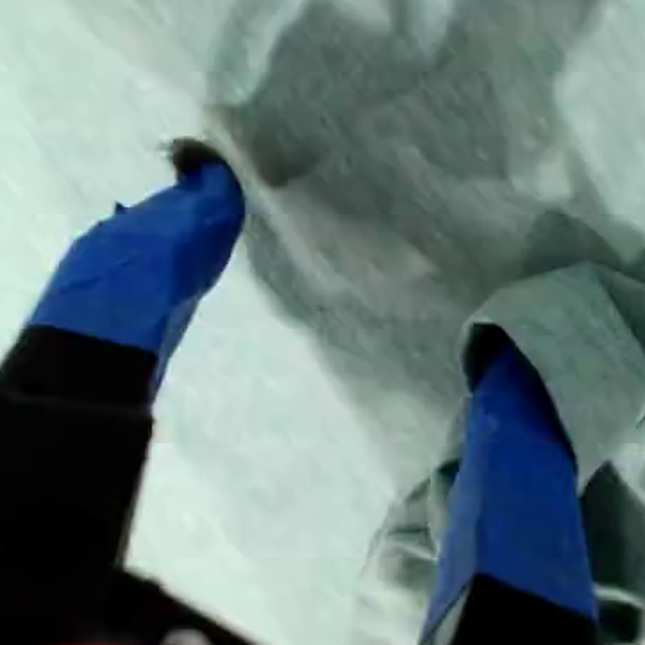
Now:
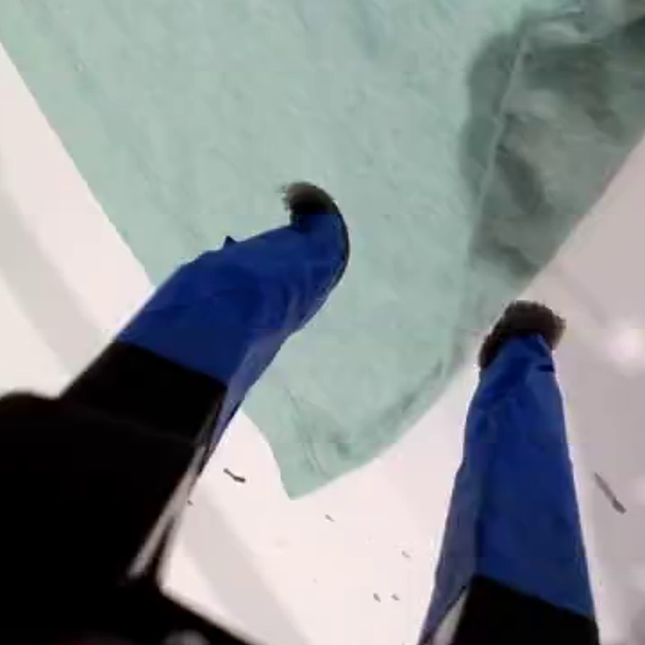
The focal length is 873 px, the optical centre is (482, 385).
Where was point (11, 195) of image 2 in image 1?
out of view
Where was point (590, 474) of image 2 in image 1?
out of view
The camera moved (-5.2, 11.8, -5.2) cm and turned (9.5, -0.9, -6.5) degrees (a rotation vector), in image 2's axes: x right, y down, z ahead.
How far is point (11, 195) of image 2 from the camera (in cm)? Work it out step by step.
In image 1: out of view, so can't triangulate
Estimated depth ~ 35.2 cm
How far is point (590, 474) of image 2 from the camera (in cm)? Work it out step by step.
In image 1: out of view, so can't triangulate
Estimated depth ~ 30.0 cm
